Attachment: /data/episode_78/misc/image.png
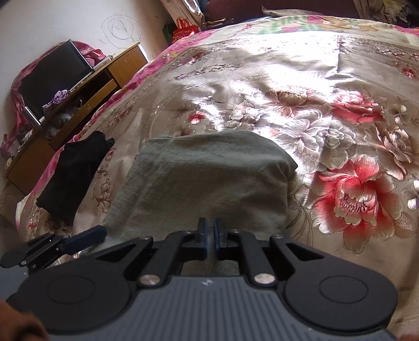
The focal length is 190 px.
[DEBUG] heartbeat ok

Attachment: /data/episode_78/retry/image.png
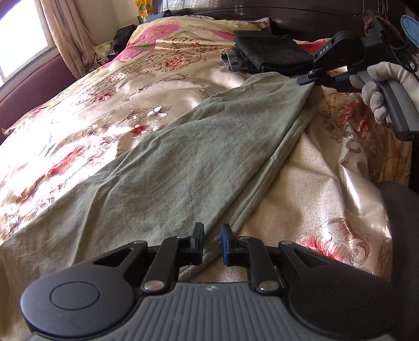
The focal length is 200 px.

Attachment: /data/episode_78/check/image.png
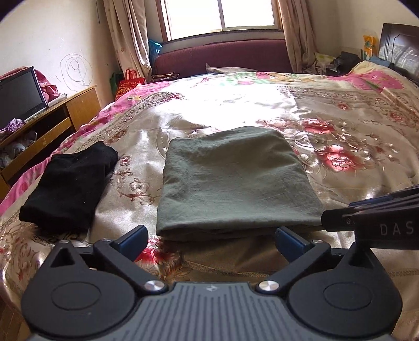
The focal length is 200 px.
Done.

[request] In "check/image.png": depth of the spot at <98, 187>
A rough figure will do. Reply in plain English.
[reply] The distance between the camera and the spot at <98, 187> comes out to 13 in.
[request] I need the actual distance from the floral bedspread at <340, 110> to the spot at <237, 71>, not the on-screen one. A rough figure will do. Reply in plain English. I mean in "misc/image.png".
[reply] The floral bedspread at <340, 110> and the spot at <237, 71> are 11 in apart.
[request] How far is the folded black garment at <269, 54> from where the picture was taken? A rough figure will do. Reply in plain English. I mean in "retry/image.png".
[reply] The range from the camera to the folded black garment at <269, 54> is 15 in.
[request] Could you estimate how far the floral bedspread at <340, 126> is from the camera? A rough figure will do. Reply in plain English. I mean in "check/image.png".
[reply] Relative to the camera, the floral bedspread at <340, 126> sits at a depth of 17 in.
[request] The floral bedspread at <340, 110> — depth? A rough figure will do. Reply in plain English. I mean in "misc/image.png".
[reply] Relative to the camera, the floral bedspread at <340, 110> sits at a depth of 9 in.
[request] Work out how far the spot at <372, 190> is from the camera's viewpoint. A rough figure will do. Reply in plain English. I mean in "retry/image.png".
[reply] From the lens, the spot at <372, 190> is about 6 in away.
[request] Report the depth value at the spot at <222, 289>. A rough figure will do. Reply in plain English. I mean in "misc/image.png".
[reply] From where the picture was taken, the spot at <222, 289> is about 2 in away.
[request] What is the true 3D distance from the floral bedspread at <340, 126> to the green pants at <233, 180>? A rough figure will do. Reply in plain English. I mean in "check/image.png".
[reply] The distance separating the floral bedspread at <340, 126> and the green pants at <233, 180> is roughly 16 in.
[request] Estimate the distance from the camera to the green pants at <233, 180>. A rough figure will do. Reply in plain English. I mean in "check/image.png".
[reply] The estimated depth of the green pants at <233, 180> from the camera is 10 in.
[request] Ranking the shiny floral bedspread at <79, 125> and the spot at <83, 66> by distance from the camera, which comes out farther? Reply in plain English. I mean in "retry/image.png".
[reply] In terms of distance to the camera, between the shiny floral bedspread at <79, 125> and the spot at <83, 66> the larger belongs to the spot at <83, 66>.
